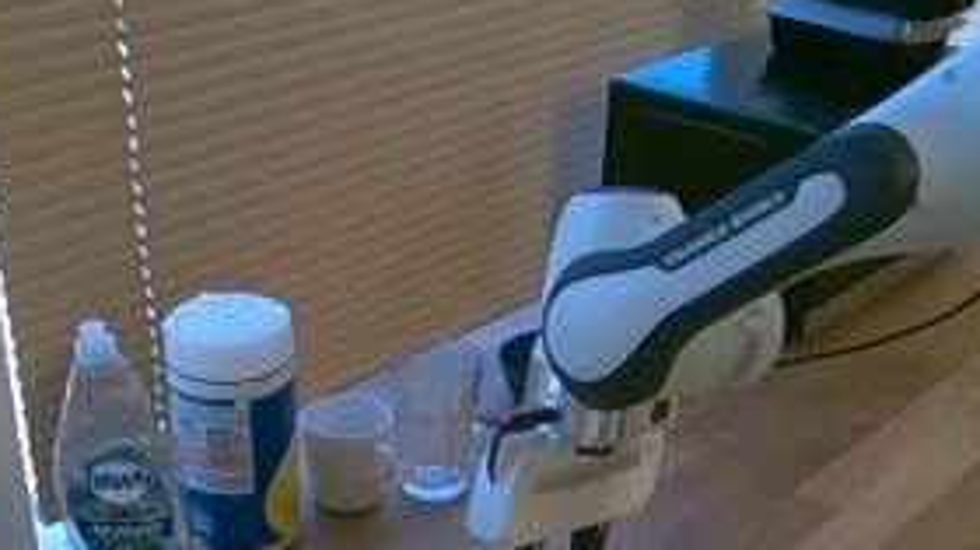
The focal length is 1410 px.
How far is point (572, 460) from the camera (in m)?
1.025
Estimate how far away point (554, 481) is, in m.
1.021
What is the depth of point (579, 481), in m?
1.040
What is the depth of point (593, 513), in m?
1.067
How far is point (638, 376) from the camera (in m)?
0.862
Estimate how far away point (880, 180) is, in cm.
75.5
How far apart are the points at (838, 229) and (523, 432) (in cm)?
28.7
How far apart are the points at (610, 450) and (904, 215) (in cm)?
31.6
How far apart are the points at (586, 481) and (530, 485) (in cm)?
7.2
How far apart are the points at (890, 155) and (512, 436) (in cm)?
32.5
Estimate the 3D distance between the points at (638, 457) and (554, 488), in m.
0.112
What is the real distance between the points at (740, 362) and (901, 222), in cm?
17.4
